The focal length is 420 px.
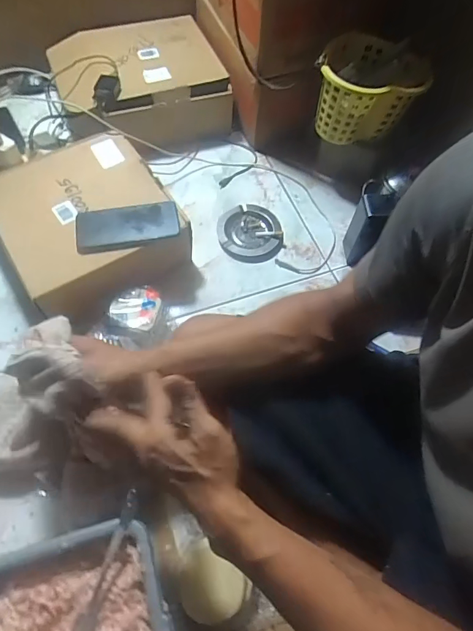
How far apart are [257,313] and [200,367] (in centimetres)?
9.3

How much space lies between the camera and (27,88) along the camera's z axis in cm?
94.4

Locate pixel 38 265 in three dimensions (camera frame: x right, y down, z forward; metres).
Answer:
(-0.281, -0.071, 0.593)

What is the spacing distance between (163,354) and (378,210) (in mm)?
412

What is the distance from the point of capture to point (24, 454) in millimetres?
542

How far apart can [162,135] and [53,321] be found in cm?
48.6

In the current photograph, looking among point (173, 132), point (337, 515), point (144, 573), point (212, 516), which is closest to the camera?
point (212, 516)

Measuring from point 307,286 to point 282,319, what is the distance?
0.917 ft

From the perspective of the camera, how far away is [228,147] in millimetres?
901

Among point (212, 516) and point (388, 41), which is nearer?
point (212, 516)

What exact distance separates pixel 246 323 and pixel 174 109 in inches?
21.14

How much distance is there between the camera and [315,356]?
486 mm

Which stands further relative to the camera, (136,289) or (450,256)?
(136,289)

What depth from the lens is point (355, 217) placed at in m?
0.708

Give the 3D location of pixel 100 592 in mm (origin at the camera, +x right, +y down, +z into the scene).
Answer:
(-138, 281, 423)

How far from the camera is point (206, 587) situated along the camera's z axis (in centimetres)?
49.7

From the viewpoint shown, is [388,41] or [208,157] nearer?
[388,41]

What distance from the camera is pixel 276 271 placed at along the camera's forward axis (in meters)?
0.752

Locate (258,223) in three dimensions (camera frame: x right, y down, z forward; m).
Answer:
(0.042, -0.174, 0.789)

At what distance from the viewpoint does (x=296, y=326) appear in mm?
476

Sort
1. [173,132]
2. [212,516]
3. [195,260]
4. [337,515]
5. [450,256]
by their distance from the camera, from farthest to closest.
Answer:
[173,132]
[195,260]
[337,515]
[212,516]
[450,256]

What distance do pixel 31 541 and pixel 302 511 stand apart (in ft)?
1.153

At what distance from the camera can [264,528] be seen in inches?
13.35
